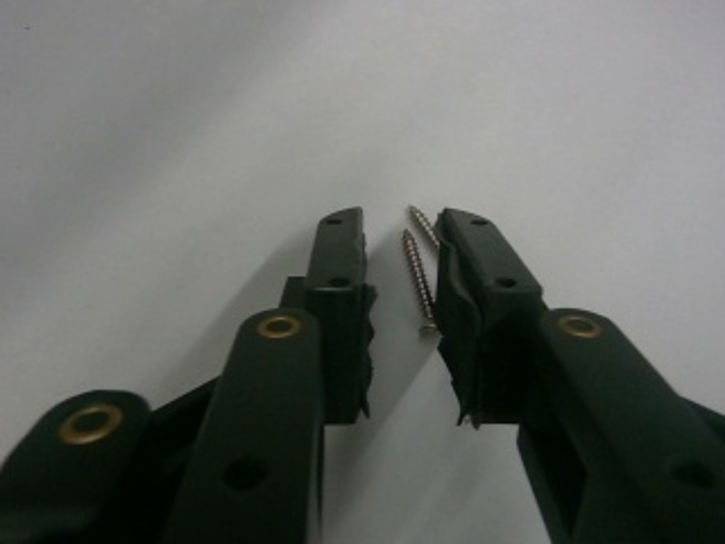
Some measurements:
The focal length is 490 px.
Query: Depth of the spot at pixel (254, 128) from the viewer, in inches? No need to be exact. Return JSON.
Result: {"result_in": 5}
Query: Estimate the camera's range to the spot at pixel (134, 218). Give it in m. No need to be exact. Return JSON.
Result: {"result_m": 0.11}
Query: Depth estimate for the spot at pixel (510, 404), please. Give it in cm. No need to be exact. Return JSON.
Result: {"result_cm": 8}
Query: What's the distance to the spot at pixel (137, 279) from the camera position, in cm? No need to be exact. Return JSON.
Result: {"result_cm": 11}
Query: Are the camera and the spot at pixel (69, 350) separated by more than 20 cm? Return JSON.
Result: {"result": false}
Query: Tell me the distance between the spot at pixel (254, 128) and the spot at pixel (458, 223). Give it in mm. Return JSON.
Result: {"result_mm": 58}
